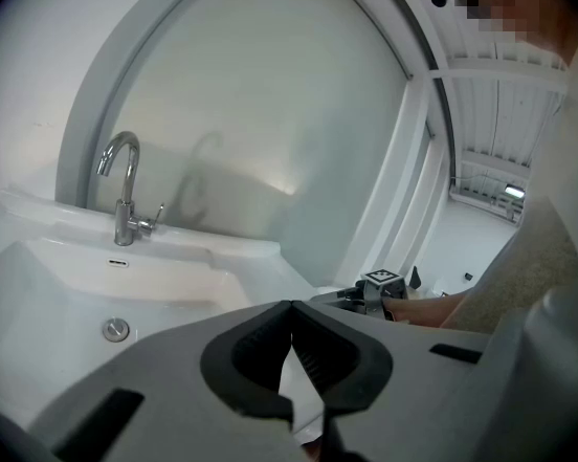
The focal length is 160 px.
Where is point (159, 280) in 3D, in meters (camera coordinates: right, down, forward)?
(-0.321, 0.126, 0.322)

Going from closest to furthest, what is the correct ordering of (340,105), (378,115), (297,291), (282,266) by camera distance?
(297,291)
(282,266)
(340,105)
(378,115)

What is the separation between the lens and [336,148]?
2.531 ft

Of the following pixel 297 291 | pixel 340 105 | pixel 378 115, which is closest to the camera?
pixel 297 291

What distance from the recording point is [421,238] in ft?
6.819

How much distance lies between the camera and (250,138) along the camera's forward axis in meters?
0.539

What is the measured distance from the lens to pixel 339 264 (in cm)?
123.7

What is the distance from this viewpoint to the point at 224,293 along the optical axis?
406 mm

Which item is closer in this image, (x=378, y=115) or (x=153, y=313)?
(x=153, y=313)

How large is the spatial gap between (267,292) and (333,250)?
0.795 metres

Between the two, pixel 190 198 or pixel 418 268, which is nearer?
pixel 190 198

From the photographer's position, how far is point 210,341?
0.193ft

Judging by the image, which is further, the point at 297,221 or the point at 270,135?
the point at 297,221

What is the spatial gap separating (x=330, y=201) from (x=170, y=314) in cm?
87.9

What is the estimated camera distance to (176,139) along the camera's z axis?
1.342ft

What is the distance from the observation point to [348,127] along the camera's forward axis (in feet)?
2.481

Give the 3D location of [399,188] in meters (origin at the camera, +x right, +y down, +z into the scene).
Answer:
(0.832, -0.317, 1.021)

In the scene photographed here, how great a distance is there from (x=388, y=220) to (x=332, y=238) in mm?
500

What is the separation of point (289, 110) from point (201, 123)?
35.9cm

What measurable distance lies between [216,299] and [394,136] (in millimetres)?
1554

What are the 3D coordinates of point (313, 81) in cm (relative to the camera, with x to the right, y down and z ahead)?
(11.4, -69.1, 55.2)

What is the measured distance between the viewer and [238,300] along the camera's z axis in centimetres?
37.3

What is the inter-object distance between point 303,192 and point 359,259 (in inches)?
29.80
